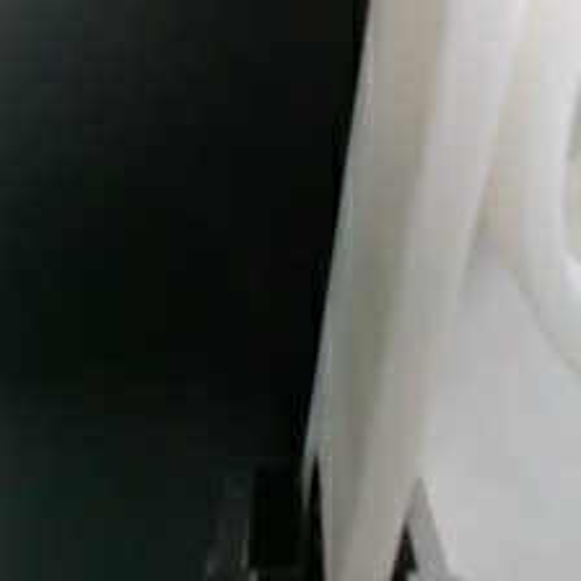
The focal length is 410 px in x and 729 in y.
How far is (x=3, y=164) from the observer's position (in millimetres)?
72

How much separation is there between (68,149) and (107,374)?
2.9 centimetres

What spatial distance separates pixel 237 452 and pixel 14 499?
52 mm

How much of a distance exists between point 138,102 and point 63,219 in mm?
20

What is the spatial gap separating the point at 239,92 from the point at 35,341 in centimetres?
5.1

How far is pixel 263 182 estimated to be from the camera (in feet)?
0.26

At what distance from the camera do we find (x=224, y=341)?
0.09 meters

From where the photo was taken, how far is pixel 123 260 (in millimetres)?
80

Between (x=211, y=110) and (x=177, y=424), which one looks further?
(x=177, y=424)

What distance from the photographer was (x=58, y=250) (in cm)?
7.8

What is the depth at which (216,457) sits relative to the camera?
0.10 meters

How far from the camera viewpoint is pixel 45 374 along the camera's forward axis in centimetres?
8.6

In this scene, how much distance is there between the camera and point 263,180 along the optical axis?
0.08 meters

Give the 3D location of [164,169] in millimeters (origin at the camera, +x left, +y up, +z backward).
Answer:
(24, 12, -76)

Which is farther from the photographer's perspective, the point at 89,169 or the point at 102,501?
the point at 102,501

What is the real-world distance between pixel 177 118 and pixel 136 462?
4.9cm

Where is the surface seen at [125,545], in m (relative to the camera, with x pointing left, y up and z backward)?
(0.043, -0.037, -0.105)

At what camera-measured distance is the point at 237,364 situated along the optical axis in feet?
0.30

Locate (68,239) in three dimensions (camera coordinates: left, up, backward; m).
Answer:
(0.043, 0.005, -0.078)
